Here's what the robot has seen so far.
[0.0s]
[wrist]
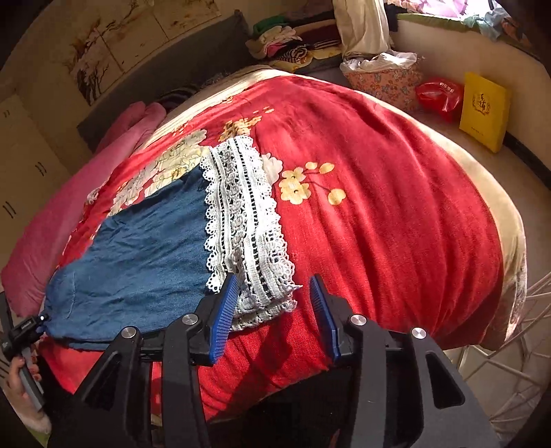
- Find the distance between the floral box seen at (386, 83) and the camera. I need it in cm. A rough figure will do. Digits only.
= 91
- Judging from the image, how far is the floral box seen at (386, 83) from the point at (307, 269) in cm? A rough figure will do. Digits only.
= 134
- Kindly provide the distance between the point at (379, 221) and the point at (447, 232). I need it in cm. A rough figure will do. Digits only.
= 6
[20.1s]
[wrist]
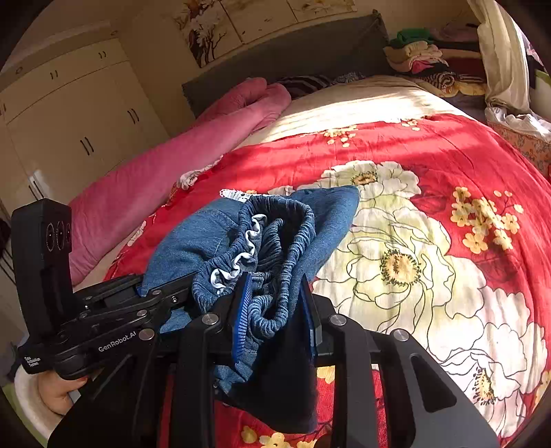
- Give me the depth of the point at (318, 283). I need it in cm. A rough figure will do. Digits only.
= 19
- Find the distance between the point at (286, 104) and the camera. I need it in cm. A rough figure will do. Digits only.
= 109
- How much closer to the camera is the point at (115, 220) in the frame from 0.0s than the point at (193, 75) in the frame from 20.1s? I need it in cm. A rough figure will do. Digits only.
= 158
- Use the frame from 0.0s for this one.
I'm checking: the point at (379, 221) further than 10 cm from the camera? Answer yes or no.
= yes
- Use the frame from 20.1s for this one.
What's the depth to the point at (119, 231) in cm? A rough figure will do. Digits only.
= 54
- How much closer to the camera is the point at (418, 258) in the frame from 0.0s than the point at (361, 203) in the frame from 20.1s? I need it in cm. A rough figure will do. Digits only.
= 13
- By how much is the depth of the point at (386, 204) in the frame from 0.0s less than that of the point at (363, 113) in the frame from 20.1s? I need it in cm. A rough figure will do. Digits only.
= 39
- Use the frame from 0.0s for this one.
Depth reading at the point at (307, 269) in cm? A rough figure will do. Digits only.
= 15
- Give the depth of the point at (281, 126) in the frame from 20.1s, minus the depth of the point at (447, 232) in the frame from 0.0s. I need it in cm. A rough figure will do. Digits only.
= 62
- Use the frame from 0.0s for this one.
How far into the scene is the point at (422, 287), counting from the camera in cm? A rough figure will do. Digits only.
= 11
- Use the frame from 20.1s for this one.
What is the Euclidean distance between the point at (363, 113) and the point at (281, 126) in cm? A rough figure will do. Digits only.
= 32
